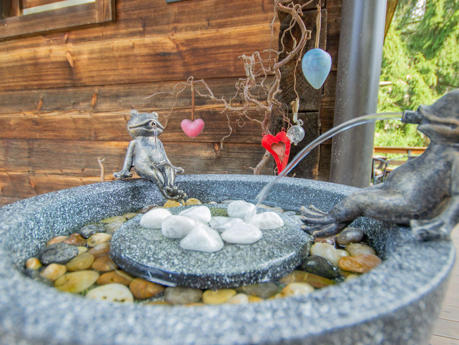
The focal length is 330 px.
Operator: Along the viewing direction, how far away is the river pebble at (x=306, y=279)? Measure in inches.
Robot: 14
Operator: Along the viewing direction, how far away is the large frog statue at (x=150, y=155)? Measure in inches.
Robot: 23
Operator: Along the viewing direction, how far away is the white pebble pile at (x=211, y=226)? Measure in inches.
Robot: 17
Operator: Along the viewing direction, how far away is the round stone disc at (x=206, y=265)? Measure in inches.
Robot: 14
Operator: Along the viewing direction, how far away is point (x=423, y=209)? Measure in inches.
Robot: 13
